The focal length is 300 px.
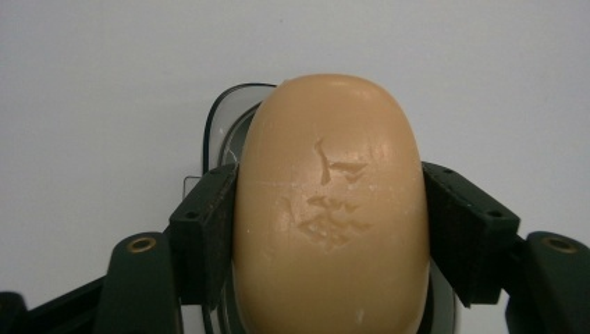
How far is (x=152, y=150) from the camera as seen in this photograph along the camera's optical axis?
0.564 feet

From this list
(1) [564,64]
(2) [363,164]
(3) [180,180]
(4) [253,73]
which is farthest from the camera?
(1) [564,64]

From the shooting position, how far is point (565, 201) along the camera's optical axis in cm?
18.5

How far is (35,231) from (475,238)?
185mm

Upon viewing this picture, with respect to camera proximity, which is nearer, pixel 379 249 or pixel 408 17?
pixel 379 249

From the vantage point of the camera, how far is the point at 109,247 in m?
0.146

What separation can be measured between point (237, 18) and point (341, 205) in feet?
0.678

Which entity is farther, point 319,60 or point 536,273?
point 319,60

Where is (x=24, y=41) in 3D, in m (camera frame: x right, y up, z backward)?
(-0.180, 0.084, -0.200)

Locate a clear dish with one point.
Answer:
[221,131]

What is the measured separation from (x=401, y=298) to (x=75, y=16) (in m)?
0.271

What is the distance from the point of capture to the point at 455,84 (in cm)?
22.2

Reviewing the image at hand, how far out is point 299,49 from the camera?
0.222m

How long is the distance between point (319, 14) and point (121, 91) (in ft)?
0.520

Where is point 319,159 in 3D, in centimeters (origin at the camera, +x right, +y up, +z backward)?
(0.6, 0.2, -7.8)

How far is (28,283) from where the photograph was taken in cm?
13.6

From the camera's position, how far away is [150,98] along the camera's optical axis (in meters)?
0.189

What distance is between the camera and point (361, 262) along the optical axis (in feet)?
0.234
